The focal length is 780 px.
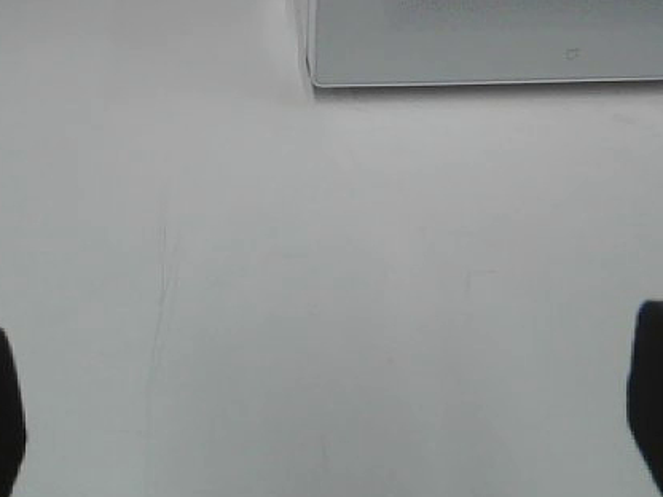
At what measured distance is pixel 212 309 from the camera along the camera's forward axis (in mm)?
435

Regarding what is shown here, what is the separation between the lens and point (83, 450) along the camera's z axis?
15.21 inches

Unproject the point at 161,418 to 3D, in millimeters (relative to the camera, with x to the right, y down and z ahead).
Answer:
(-83, 83, 397)

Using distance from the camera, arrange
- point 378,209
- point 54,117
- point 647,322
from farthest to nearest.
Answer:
point 54,117 > point 378,209 > point 647,322

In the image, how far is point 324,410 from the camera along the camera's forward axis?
40.2 centimetres

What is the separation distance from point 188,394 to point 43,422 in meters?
0.070

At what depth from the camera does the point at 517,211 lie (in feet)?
1.589

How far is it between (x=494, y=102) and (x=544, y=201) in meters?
0.092

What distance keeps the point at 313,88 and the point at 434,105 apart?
8.6cm

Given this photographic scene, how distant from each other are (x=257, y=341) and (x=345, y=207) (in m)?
0.105

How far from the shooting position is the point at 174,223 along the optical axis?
47.1cm

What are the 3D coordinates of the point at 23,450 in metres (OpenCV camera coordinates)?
(-0.047, 0.030, 0.124)

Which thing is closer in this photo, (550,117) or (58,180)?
(58,180)

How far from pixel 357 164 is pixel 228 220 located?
0.303 ft

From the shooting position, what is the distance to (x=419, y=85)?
0.530 meters

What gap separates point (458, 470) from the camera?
385mm

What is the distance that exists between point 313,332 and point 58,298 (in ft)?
0.463

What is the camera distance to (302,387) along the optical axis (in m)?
0.409

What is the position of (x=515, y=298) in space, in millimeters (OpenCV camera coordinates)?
(103, 28, 445)

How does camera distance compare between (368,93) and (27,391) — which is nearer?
(27,391)

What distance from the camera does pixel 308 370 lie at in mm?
415

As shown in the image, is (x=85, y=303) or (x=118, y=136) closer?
(x=85, y=303)

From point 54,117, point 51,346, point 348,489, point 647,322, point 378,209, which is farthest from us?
point 54,117
